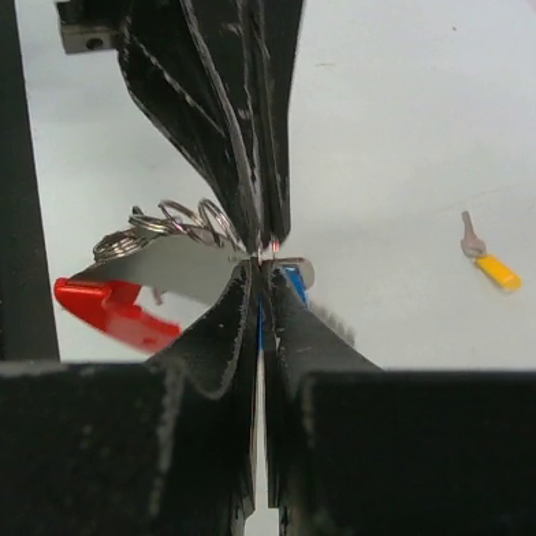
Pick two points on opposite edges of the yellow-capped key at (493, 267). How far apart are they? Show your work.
Real size ≈ 7.0 cm
Opposite edges: (465, 232), (512, 291)
Size in the image = √((512 - 465)² + (291 - 232)²) = 75 px
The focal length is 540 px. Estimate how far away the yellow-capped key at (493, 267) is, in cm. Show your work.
Distance = focal length × real size / size in the image = 540 × 7.0 / 75 = 50.4 cm
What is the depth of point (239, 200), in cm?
17.1
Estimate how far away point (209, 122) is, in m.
0.176
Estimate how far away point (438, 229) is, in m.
0.518
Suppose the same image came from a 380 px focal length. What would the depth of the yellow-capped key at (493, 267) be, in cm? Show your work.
Distance = focal length × real size / size in the image = 380 × 7.0 / 75 = 35.5 cm
